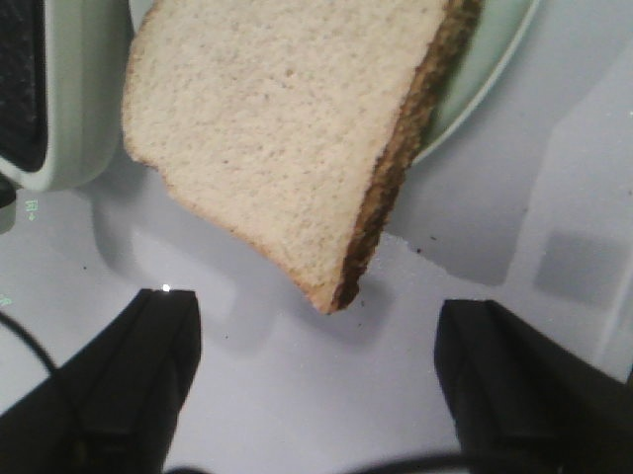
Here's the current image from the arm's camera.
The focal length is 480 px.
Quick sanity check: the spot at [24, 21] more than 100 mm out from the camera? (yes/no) Yes.
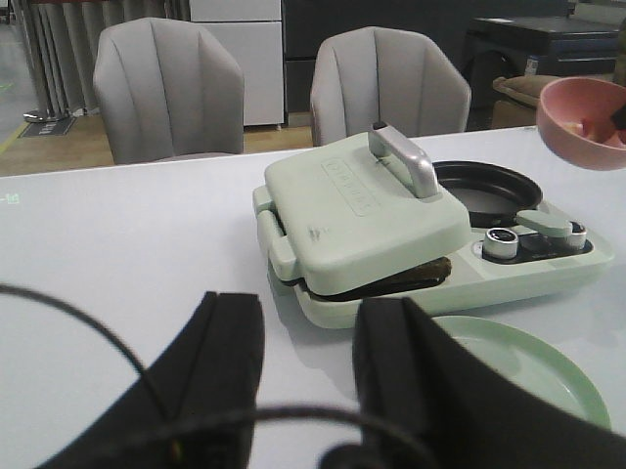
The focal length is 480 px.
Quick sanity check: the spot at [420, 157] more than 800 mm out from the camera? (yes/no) No.
